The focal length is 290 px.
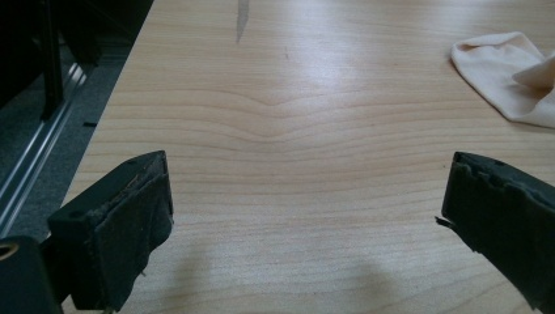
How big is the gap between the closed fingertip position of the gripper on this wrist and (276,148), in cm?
3.6

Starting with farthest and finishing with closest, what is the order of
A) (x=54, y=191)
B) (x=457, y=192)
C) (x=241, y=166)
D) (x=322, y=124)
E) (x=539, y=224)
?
(x=54, y=191), (x=322, y=124), (x=241, y=166), (x=457, y=192), (x=539, y=224)

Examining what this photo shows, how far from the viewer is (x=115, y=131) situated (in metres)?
0.146

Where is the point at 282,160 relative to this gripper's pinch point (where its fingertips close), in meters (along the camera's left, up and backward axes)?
(0.007, 0.006, -0.028)

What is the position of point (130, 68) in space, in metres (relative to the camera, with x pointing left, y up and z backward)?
(0.093, 0.056, -0.178)

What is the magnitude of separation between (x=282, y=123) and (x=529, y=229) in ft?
0.374

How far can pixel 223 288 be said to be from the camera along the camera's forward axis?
0.104m

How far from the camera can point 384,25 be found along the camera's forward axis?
0.238 m

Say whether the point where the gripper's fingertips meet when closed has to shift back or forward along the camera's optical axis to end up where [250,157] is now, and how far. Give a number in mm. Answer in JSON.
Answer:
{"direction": "forward", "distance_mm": 28}

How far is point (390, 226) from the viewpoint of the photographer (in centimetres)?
12.4

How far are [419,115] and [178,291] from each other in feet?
0.515

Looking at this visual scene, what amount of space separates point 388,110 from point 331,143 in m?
0.048

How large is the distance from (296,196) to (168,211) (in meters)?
0.060

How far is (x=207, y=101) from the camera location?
0.165 metres

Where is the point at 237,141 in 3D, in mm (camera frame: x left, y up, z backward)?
(21, 8, -147)

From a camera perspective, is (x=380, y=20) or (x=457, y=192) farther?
(x=380, y=20)

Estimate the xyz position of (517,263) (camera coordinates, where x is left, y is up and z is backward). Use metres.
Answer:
(-0.057, -0.025, -0.067)

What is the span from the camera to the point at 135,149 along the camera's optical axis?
140mm

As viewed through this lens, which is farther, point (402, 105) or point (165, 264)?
point (402, 105)

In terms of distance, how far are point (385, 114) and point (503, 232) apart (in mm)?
109

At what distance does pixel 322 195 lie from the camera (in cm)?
13.1

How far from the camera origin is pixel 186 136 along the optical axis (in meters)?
0.147

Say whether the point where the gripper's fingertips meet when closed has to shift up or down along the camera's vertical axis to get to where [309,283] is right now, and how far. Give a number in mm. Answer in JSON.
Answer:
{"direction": "down", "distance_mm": 40}

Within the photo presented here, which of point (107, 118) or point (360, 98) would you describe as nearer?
point (107, 118)

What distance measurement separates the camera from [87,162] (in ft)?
0.436

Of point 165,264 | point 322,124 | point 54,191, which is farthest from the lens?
point 54,191

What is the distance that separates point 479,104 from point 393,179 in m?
0.096
